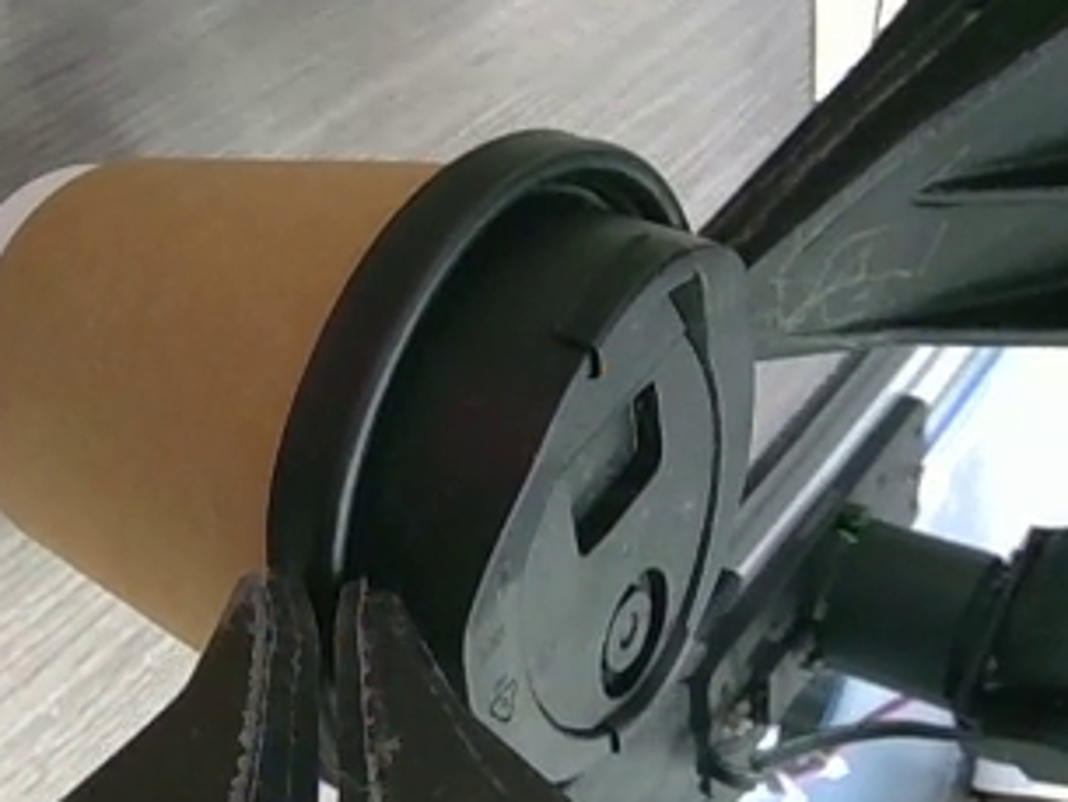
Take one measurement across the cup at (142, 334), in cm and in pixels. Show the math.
True span ≈ 6.2 cm
Opposite edges: (49, 549), (220, 158)
Span in the image = √((220 - 49)² + (549 - 158)²) = 427 px
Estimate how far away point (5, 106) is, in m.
0.21
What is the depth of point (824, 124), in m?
0.18
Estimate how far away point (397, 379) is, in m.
0.15
